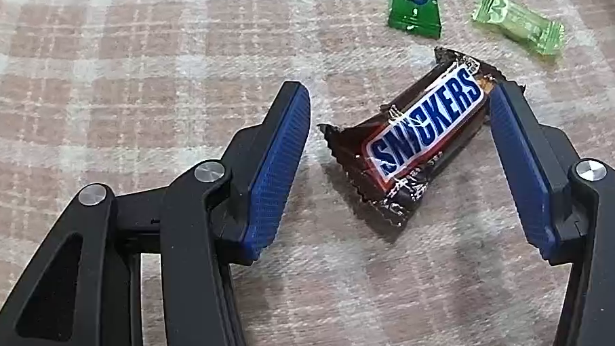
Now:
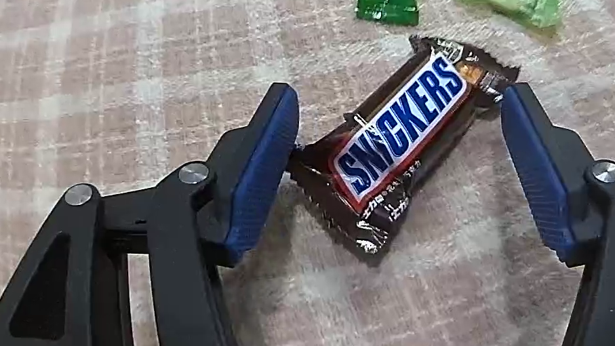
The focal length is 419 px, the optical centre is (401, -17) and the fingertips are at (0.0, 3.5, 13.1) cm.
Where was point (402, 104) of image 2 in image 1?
[431, 102]
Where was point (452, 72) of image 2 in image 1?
[472, 82]
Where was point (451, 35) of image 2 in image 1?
[467, 51]
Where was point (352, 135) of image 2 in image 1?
[388, 124]
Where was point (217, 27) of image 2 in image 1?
[260, 16]
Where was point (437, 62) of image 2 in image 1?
[460, 71]
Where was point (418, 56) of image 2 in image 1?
[443, 65]
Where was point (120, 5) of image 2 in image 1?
out of view
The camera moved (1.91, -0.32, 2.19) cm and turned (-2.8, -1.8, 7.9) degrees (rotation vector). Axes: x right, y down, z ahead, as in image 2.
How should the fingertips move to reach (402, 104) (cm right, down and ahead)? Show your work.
In image 1: (431, 102)
Lens distortion: small
Without the rotation = (431, 102) rotated by (2.8, 1.8, -7.9) degrees = (458, 74)
Disparity in x = 458 - 402 = 56 px
Pixels from centre = 458 - 401 = 57 px
Depth = (focal length * move right - pixels from centre * move ahead) / disparity = (419 * 1.91 - 57 * 2.19) / 56 = (800.29 - 124.83) / 56 = 675.46 / 56 = 12.1 cm
Right of the camera = (x - centre x) * depth / focal length = (402 - 401) * 12.1 / 419 = 0.0 cm
Down from the camera = (y - centre y) * depth / focal length = (104 - (-17)) * 12.1 / 419 = 3.5 cm
From the fingertips = (right, down, depth) - fingertips = (0.0, 3.5, 12.1) - (0.0, 3.5, 13.1) = (0.0, 0.0, -1.0) cm
Between the fingers? yes
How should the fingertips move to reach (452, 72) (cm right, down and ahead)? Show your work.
In image 1: (472, 82)
Lens distortion: small
Without the rotation = (472, 82) rotated by (2.8, 1.8, -7.9) degrees = (496, 50)
Disparity in x = 496 - 452 = 44 px
Pixels from centre = 496 - 401 = 95 px
Depth = (focal length * move right - pixels from centre * move ahead) / disparity = (419 * 1.91 - 95 * 2.19) / 44 = (800.29 - 208.05) / 44 = 592.24 / 44 = 13.5 cm
Right of the camera = (x - centre x) * depth / focal length = (452 - 401) * 13.5 / 419 = 1.6 cm
Down from the camera = (y - centre y) * depth / focal length = (72 - (-17)) * 13.5 / 419 = 2.9 cm
From the fingertips = (right, down, depth) - fingertips = (1.6, 2.9, 13.5) - (0.0, 3.5, 13.1) = (1.6, -0.6, 0.4) cm
Between the fingers? maybe
